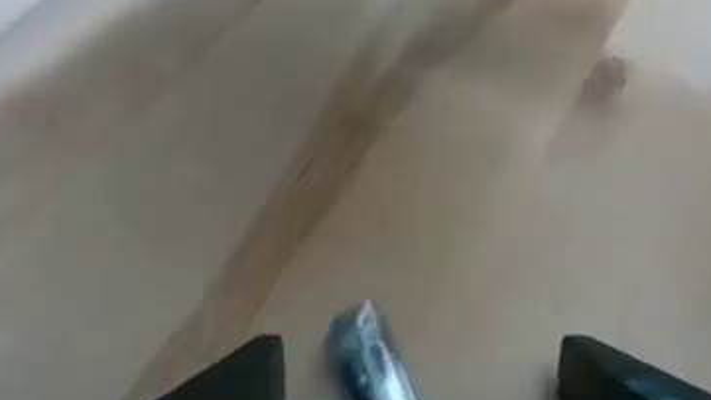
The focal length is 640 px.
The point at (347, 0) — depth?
The camera is 18.1 cm from the point at (347, 0).
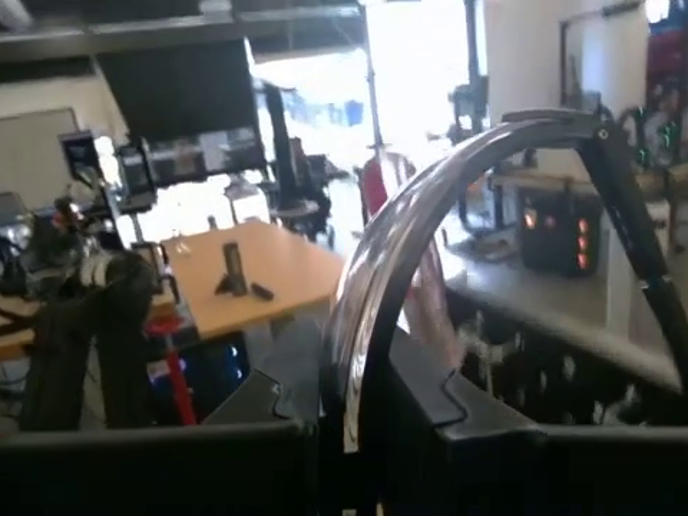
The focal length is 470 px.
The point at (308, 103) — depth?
The camera is 463.5 cm from the point at (308, 103).
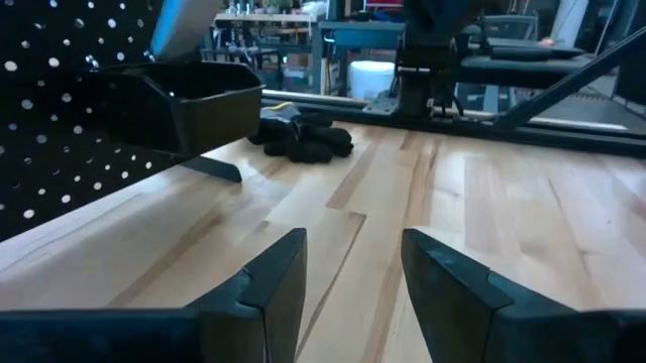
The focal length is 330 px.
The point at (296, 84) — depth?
The camera is 321.0 cm from the point at (296, 84).
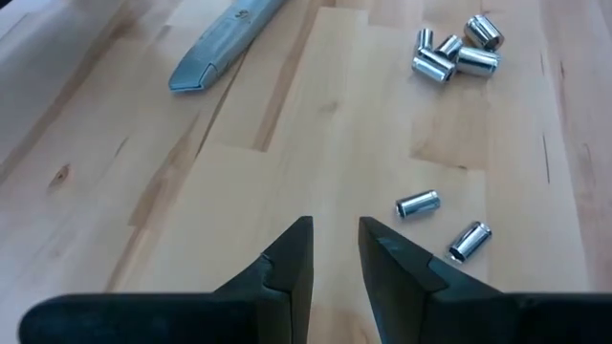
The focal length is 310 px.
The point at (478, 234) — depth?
The camera is 15.7 cm from the point at (478, 234).
